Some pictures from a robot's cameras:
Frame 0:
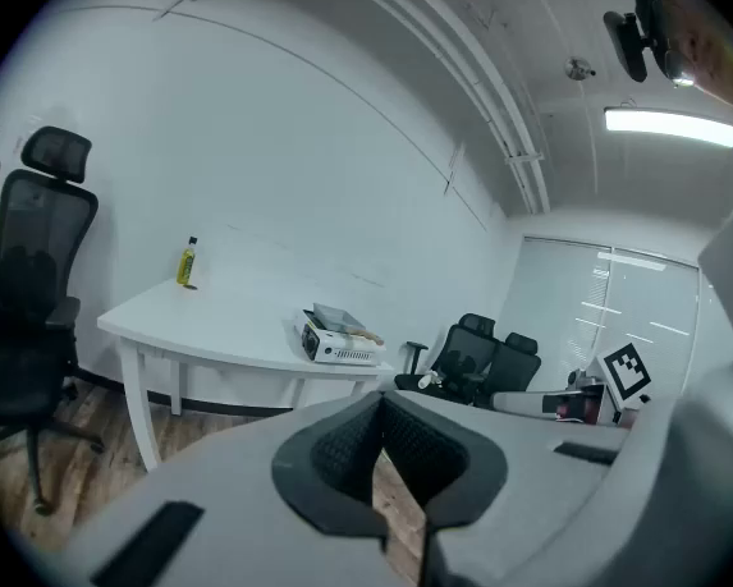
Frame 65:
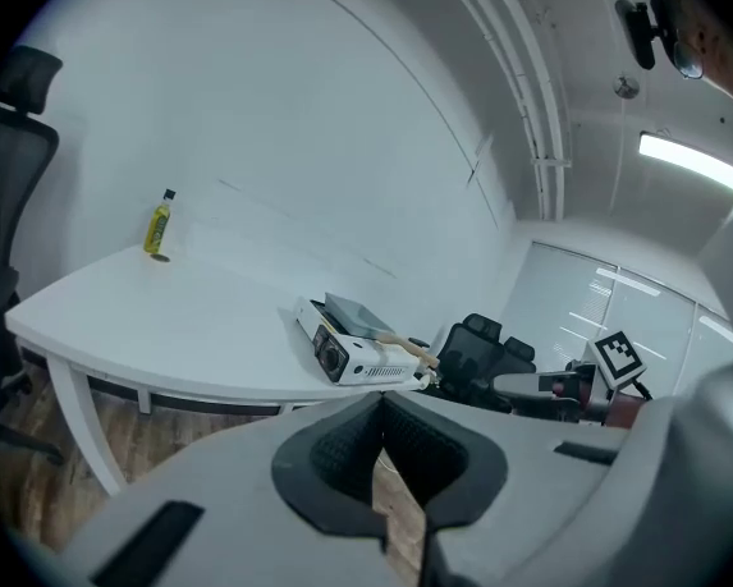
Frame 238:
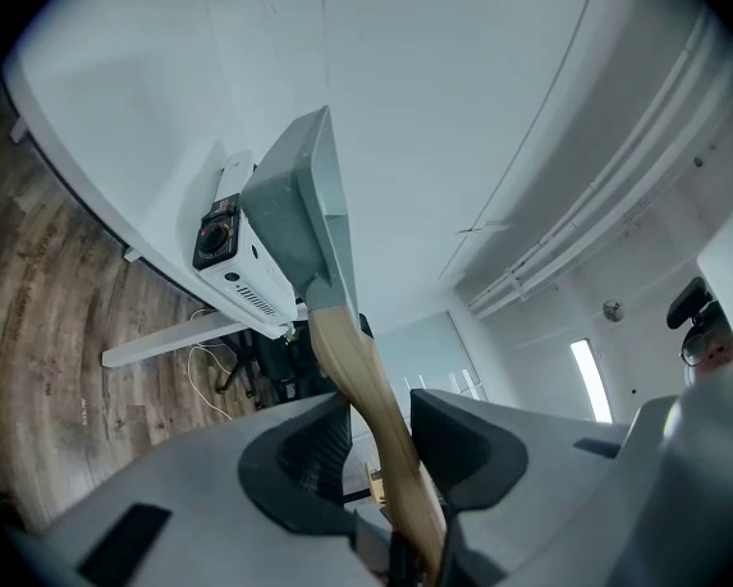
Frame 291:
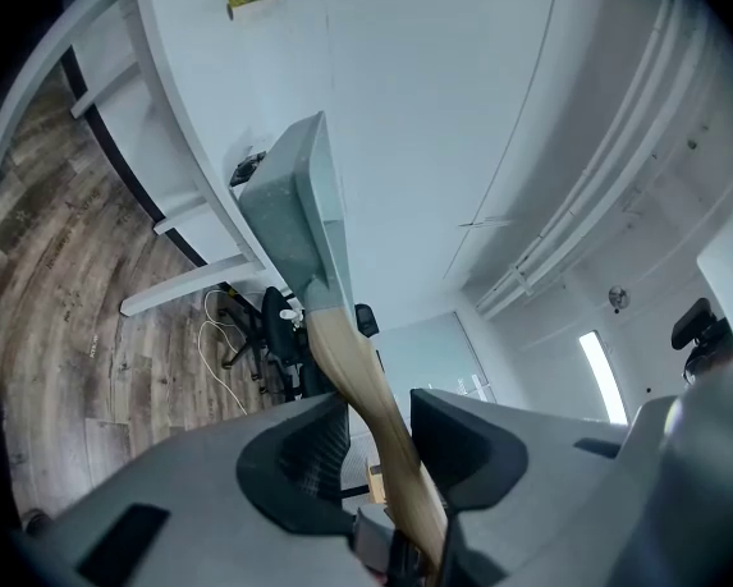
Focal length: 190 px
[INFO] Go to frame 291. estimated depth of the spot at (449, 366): 2.43 m.
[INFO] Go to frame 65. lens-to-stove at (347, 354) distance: 0.38 m.
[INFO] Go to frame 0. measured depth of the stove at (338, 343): 0.60 m.
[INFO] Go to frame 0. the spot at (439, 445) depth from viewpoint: 0.06 m.
